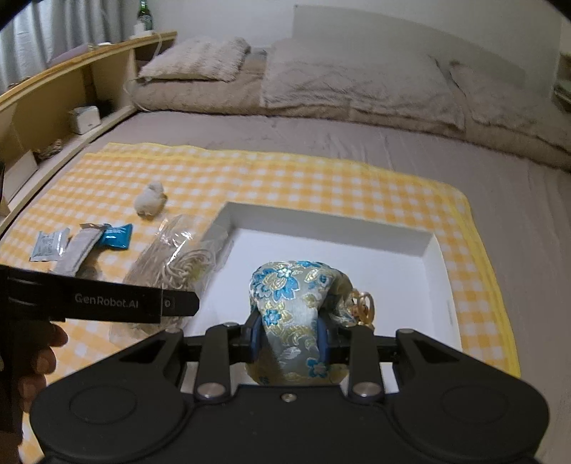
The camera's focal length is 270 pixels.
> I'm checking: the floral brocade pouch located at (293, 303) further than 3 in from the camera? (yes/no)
Yes
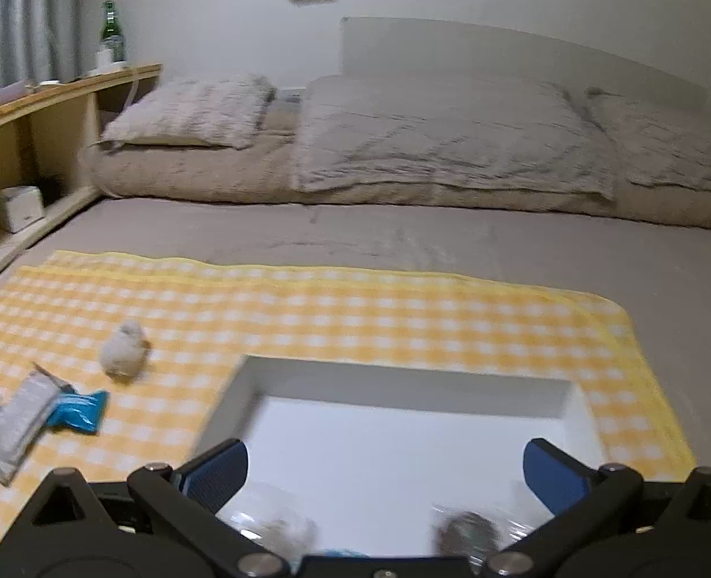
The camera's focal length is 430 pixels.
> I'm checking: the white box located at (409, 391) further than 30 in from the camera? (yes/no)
No
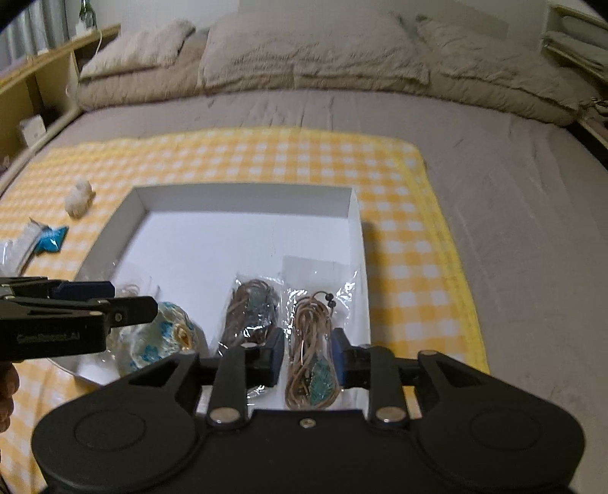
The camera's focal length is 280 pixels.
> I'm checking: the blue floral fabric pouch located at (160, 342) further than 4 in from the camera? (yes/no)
Yes
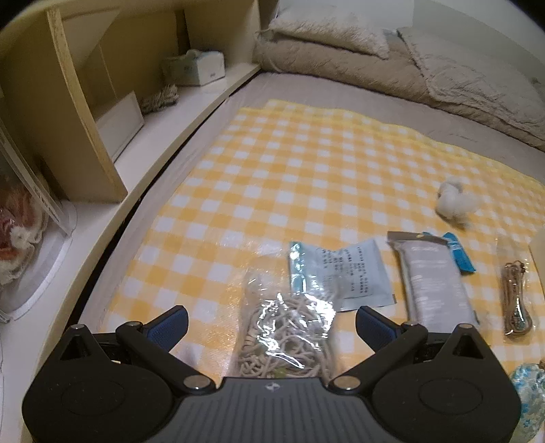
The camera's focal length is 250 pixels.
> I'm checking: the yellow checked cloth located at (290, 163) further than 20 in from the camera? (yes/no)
No
